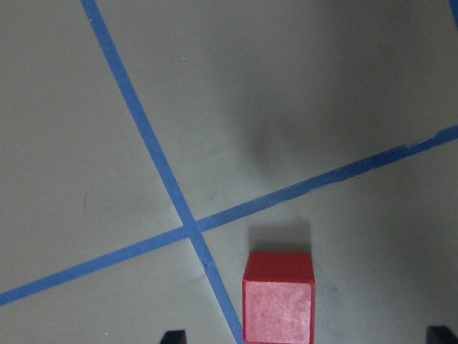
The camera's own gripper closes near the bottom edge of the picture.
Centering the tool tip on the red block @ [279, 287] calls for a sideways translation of 0.9 cm to the left.
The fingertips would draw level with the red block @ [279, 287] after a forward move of 10.3 cm.
